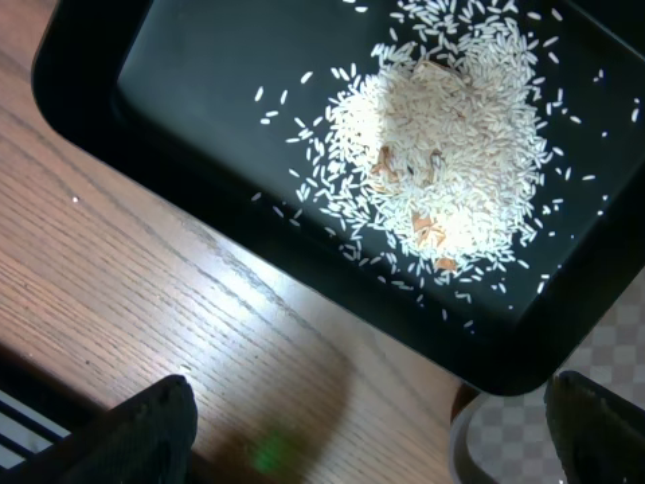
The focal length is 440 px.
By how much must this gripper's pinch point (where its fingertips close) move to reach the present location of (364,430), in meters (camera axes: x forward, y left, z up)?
(0.172, -0.017, -0.082)

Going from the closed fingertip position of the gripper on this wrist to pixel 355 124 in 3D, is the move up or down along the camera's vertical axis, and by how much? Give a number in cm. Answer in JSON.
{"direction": "up", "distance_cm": 9.3}

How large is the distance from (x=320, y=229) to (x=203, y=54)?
10.4 cm

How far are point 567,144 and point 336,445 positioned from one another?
0.720 feet

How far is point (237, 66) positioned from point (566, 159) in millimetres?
172

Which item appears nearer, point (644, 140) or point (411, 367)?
point (644, 140)

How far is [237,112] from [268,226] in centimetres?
6.0

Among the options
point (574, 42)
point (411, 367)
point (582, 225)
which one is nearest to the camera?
point (574, 42)

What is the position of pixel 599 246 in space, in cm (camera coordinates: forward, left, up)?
(21.2, -14.4, -0.2)

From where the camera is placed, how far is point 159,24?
221 millimetres

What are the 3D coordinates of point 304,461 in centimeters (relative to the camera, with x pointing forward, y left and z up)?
(27.7, 1.1, -13.9)

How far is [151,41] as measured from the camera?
0.223m

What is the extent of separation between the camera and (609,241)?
8.17 inches

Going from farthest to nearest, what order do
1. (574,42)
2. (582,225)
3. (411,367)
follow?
(411,367), (582,225), (574,42)

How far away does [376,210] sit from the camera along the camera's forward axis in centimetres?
22.8

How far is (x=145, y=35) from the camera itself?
0.731 ft

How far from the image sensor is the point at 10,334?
0.909ft

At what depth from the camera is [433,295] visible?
0.778 ft

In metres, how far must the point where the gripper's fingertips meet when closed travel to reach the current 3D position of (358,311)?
0.112

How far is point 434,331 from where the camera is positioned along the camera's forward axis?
0.233 metres

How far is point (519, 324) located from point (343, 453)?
0.443 feet

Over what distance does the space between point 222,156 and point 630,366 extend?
0.256 metres

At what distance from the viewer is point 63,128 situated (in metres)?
0.204

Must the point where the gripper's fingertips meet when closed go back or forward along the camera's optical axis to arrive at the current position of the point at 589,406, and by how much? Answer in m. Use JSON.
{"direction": "back", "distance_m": 0.019}

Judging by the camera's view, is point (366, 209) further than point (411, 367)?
No

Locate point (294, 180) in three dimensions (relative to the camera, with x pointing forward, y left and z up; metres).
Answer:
(0.231, 0.014, 0.032)

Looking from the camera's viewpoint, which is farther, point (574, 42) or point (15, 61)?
point (15, 61)
